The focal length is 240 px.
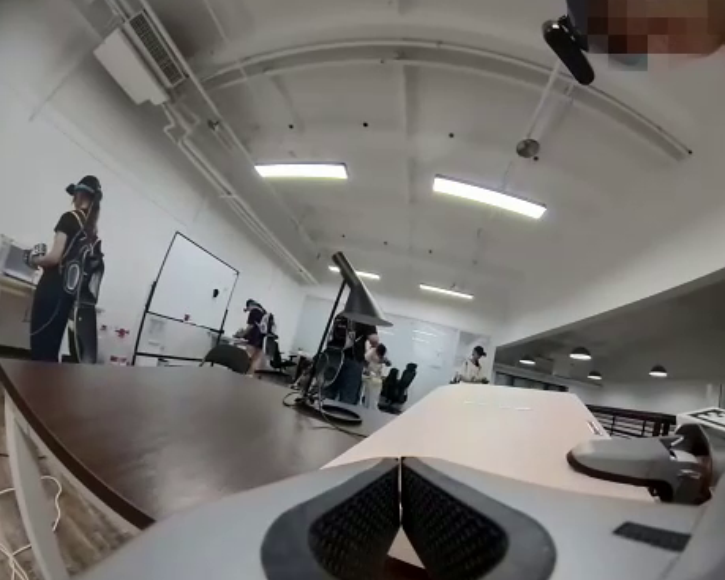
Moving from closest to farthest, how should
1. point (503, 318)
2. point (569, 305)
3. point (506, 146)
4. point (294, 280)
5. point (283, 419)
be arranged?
point (283, 419) → point (506, 146) → point (569, 305) → point (503, 318) → point (294, 280)

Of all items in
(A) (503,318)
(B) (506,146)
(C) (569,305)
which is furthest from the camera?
(A) (503,318)

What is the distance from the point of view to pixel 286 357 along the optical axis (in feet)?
19.75

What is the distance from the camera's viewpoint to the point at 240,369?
5.593ft

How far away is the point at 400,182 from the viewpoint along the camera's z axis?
370.3 centimetres

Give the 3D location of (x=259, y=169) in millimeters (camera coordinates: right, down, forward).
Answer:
(-1336, -1571, 2971)

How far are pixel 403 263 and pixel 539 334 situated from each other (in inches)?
143.10

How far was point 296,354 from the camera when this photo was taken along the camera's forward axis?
18.924 ft

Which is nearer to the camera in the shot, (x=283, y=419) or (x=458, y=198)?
(x=283, y=419)

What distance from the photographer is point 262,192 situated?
4.44 metres

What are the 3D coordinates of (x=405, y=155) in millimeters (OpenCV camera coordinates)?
(540, -1887, 3170)

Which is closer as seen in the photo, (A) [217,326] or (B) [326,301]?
(A) [217,326]

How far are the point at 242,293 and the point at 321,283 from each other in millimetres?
2326

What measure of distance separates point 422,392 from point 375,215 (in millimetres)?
4268

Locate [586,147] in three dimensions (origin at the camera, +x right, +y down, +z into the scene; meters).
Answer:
(2.385, -1.755, 1.859)

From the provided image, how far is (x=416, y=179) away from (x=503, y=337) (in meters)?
4.35

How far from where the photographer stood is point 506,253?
4354mm

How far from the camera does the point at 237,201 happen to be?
375.7cm

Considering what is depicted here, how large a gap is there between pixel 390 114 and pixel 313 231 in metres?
3.76

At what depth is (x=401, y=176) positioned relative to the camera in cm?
355.7

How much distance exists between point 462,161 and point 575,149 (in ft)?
4.65

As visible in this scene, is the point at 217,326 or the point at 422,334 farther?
the point at 422,334

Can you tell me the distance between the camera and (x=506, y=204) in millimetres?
2271
